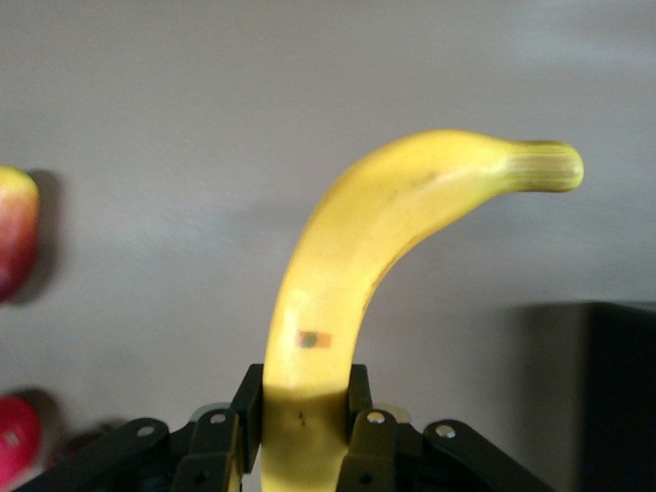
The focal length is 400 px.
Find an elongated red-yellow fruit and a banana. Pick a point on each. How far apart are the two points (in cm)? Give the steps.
Elongated red-yellow fruit: pixel (18, 192), depth ~ 30.5 cm
Banana: pixel (417, 183), depth ~ 12.9 cm
Difference across the image ~ 27.1 cm
Depth difference = 30.5 - 12.9 = 17.6 cm
Total distance = sqrt(difference across the image**2 + depth difference**2) = sqrt(27.1**2 + 17.6**2) = 32.3 cm
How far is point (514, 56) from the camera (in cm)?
32.3
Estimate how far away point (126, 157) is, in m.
0.336
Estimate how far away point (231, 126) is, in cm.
33.2
